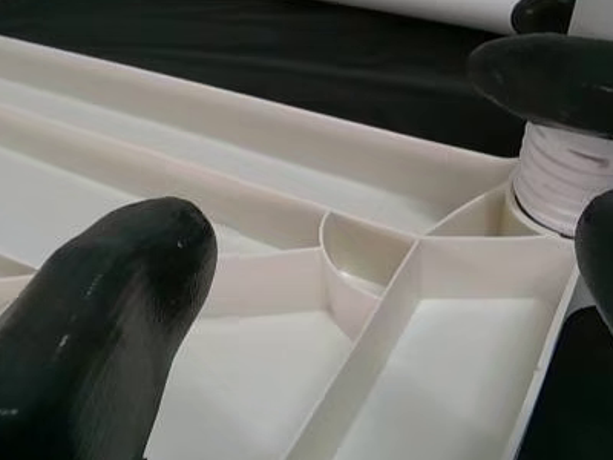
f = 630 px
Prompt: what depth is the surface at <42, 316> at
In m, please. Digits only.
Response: 0.066

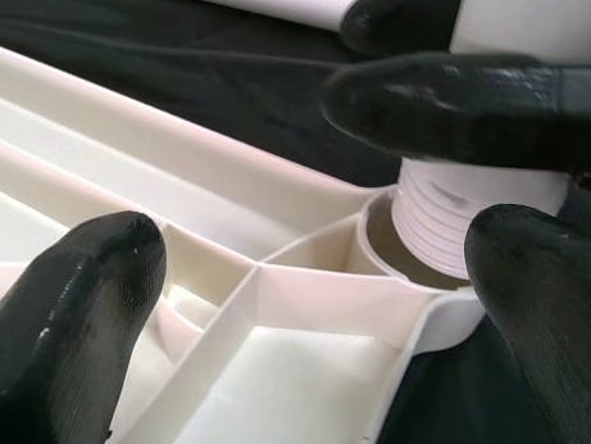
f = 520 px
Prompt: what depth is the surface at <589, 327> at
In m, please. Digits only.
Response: 0.071

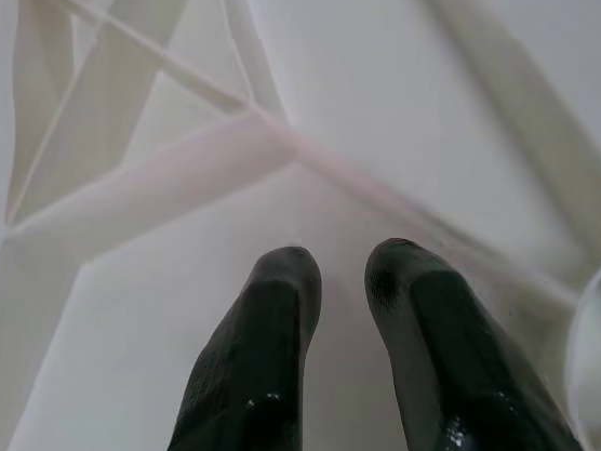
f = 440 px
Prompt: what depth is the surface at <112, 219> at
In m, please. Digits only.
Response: 0.138

